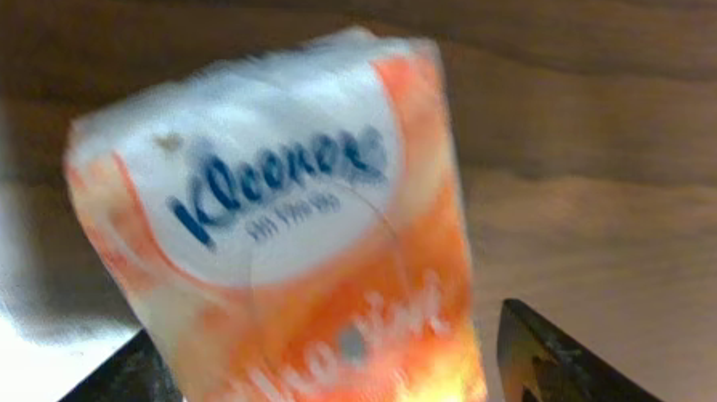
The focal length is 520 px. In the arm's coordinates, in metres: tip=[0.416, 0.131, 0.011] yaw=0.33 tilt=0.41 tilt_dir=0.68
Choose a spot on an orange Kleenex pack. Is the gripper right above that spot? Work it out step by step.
Orange Kleenex pack: at (265, 184)
Spot straight below the gripper: (326, 356)
Offset right in the picture ≈ -0.013 m
Offset up in the picture ≈ 0.038 m
Picture right, in the arm's axes = (cos(yaw), sin(yaw)) = (cos(0.33), sin(0.33)) = (0.946, 0.324)
Picture up, in the arm's axes = (-sin(yaw), cos(yaw)) = (-0.324, 0.946)
Move = offset right × picture right + offset up × picture up = -0.013 × (0.946, 0.324) + 0.038 × (-0.324, 0.946) = (-0.025, 0.032) m
Goal = tip + move = (0.416, 0.131) + (-0.025, 0.032) = (0.391, 0.163) m
Distance to move = √((-0.025)² + 0.032²) = 0.041 m
Lined up (within 0.02 m)? 0.041 ≥ 0.02, so no
